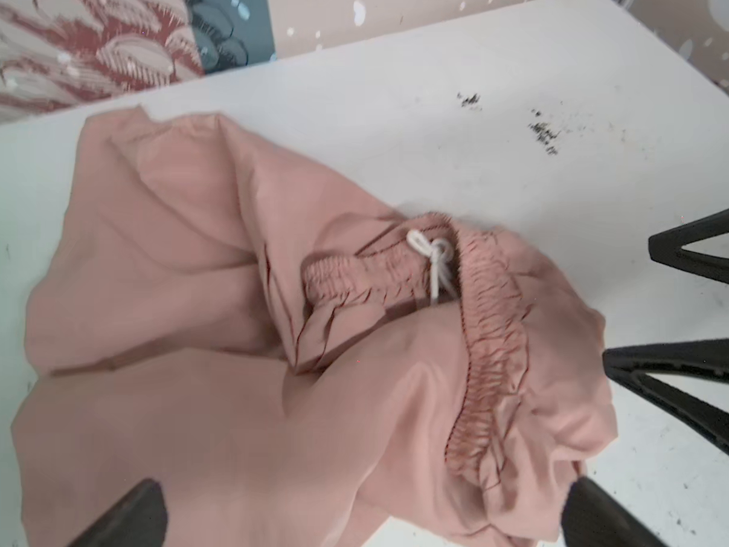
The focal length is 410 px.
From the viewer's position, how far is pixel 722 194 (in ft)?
1.448

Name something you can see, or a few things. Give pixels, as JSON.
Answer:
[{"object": "white string", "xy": [435, 262]}]

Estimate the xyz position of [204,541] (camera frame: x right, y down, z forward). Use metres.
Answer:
(-0.090, 0.140, 0.231)

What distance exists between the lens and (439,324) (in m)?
0.271

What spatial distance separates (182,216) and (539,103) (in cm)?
41.6

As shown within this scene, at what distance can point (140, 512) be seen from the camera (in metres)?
0.086

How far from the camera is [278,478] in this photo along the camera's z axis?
0.233 m

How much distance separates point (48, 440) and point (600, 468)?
1.211 feet

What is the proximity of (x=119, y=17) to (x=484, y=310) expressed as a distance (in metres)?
0.428

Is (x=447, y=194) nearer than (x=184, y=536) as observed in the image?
No

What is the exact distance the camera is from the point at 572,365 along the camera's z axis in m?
0.258

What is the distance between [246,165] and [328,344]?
138 mm

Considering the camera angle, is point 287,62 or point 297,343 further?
point 287,62

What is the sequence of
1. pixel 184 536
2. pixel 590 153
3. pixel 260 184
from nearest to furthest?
pixel 184 536, pixel 260 184, pixel 590 153

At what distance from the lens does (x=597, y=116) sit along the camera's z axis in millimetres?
483

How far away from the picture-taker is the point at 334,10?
488 mm

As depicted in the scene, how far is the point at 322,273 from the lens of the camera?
29.5 cm

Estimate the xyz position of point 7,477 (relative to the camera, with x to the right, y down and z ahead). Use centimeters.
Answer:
(-23.2, 12.4, 26.6)
